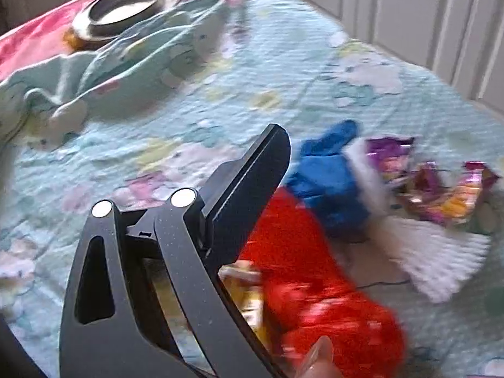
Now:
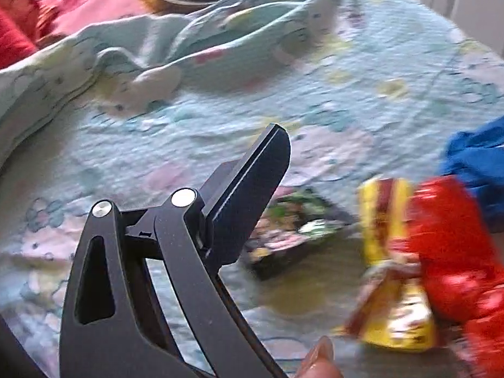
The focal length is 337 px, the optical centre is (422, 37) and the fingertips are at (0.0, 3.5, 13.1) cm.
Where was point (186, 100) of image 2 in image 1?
[91, 129]
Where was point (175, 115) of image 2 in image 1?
[82, 143]
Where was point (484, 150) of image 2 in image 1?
[320, 158]
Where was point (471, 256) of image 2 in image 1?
[300, 267]
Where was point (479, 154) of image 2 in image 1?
[315, 163]
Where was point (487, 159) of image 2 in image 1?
[321, 168]
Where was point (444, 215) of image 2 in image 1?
[270, 226]
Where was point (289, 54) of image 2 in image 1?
[177, 76]
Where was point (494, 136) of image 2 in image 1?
[330, 144]
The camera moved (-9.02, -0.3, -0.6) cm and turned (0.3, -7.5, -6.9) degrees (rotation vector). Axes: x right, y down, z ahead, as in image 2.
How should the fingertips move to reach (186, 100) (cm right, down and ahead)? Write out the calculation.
Match in image 1: (91, 129)
Lens distortion: too large to triangulate
Estimated depth ≈ 23.4 cm
Right of the camera ≈ -20.2 cm
Down from the camera ≈ 5.4 cm
From the fingertips = (right, down, depth) - fingertips = (-20.2, 5.4, 23.4) - (0.0, 3.5, 13.1) = (-20.2, 1.9, 10.3) cm
Between the fingers? no
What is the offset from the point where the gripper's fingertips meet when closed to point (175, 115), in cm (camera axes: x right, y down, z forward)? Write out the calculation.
Match in image 1: (82, 143)
Lens distortion: too large to triangulate
Estimated depth ≈ 21.8 cm
Right of the camera ≈ -20.4 cm
Down from the camera ≈ 6.4 cm
From the fingertips = (right, down, depth) - fingertips = (-20.4, 6.4, 21.8) - (0.0, 3.5, 13.1) = (-20.4, 2.9, 8.7) cm
Between the fingers? no
